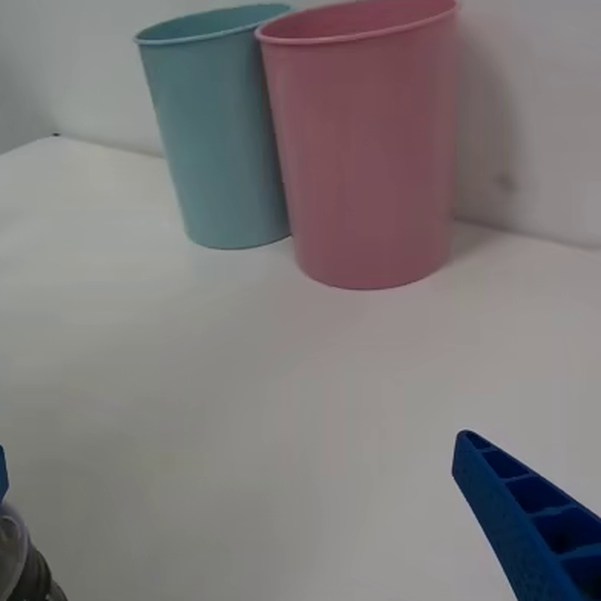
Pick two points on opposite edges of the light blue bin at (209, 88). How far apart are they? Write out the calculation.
Real size ≈ 26.0 cm
Opposite edges: (212, 11), (212, 246)
Size in the image = 246 - 11 = 235 px
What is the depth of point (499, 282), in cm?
52.5
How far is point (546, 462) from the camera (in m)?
0.36
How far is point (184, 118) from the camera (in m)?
0.59
